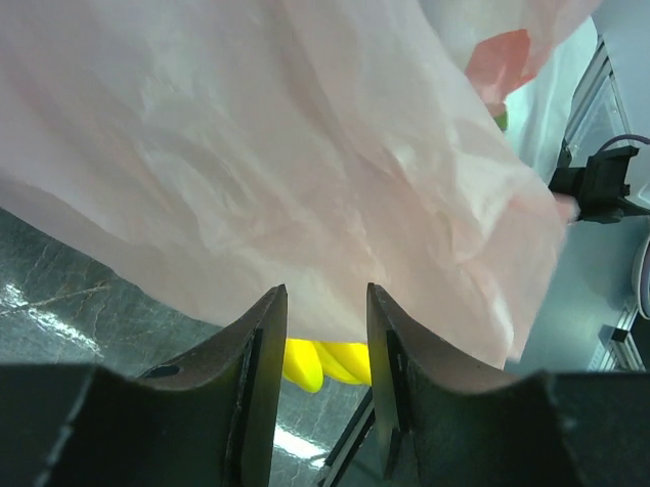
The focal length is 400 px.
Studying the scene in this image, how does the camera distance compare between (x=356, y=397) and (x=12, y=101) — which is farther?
(x=356, y=397)

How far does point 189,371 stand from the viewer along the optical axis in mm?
72

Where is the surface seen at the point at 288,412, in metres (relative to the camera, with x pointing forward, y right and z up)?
(0.396, -0.037, -0.168)

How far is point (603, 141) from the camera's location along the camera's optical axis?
713 millimetres

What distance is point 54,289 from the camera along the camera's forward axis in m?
0.274

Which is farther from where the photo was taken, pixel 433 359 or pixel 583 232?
pixel 583 232

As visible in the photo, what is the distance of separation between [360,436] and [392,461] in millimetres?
416

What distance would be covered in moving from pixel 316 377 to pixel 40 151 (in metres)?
0.243

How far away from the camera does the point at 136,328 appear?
30.7 centimetres

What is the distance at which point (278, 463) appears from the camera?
1.305 feet

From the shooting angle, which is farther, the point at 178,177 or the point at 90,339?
the point at 90,339

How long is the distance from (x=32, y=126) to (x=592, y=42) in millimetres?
693

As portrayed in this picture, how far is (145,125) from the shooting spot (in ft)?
0.783

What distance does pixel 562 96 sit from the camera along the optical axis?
548 mm

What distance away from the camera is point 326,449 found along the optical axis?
43.0 cm

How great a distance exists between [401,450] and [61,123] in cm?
27.2

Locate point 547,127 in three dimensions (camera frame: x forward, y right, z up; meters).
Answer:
(0.535, 0.300, 0.157)
